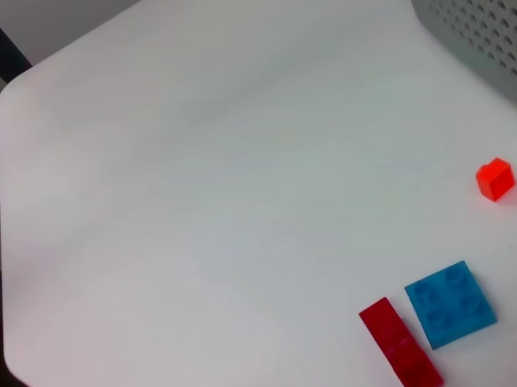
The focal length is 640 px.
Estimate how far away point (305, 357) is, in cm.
31.7
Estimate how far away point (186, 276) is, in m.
0.387
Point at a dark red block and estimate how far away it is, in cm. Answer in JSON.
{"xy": [401, 349], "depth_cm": 28.9}
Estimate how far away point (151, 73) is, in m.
0.573
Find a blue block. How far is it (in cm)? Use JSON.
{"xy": [449, 303], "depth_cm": 29.5}
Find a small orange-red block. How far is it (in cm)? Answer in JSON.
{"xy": [496, 178], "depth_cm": 32.5}
